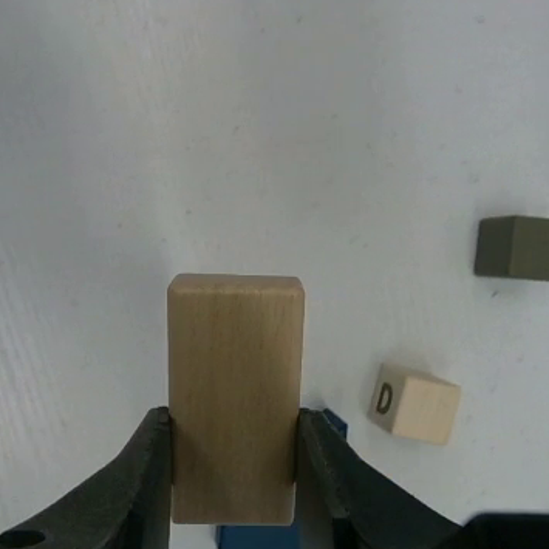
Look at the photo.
Question: To put the beige cube near (415, 405) on the opposite side of the plain rectangular tan wood block near (232, 325) in the camera's view, should it be moved right or left?
Answer: Left.

Question: If someone pokes the right side of the beige cube near (415, 405) from the camera's perspective, does it slide farther or closer with respect to the plain rectangular tan wood block near (232, 325)?
Answer: Closer.

